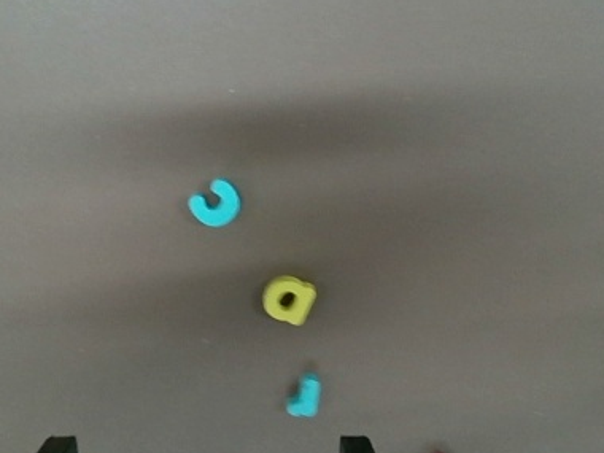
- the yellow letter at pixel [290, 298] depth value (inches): 13.7
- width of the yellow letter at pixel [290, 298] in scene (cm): 2.8
